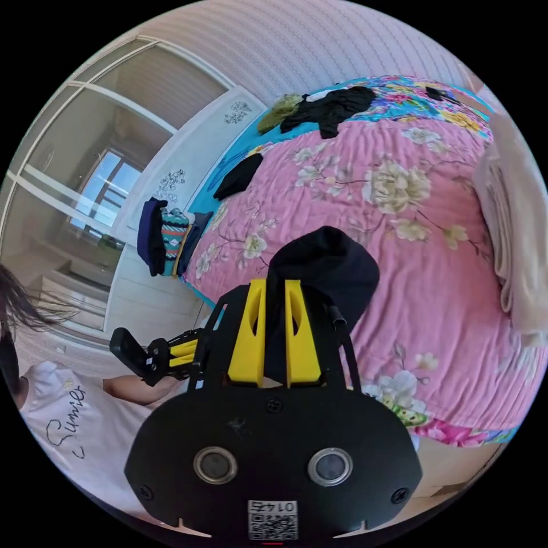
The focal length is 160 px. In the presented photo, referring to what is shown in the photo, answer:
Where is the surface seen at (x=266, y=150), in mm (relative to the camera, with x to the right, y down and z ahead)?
(-48, -745, 739)

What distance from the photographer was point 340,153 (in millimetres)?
421

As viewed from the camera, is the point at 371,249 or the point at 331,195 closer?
the point at 371,249

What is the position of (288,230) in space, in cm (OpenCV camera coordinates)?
(3.9, -14.3, 44.9)

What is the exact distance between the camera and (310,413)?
0.041 meters

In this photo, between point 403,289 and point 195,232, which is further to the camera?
point 195,232

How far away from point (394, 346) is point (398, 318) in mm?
48

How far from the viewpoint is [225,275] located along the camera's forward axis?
56.1cm

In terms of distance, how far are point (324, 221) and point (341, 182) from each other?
152 mm

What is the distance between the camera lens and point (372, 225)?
0.309 metres

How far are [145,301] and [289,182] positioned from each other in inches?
61.63

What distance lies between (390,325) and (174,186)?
1542 millimetres

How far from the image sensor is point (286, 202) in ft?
1.621

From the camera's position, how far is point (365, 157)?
0.360 metres

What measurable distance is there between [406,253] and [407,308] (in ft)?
0.348

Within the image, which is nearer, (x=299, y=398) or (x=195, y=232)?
(x=299, y=398)

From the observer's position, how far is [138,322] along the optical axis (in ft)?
3.892

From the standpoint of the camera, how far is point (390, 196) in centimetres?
29.9

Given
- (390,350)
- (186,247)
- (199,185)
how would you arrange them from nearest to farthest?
(390,350) < (186,247) < (199,185)

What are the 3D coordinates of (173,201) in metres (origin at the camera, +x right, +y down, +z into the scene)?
(-0.824, -0.642, 1.050)

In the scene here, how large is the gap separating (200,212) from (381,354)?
1.233 metres

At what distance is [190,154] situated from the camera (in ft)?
3.275

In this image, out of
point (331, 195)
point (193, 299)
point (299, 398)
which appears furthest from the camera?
point (193, 299)
